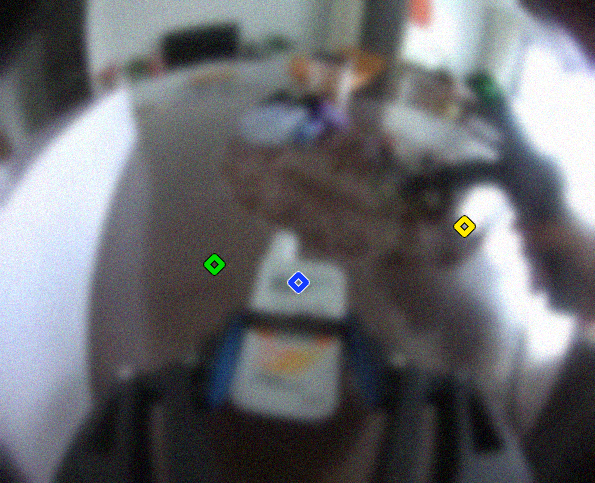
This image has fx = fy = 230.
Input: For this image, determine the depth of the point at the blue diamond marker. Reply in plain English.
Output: 12.0 centimetres from the camera.
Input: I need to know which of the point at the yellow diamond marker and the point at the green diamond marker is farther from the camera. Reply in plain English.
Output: The point at the yellow diamond marker, I'd say.
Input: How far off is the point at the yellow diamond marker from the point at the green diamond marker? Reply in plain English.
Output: approx 26.1 centimetres
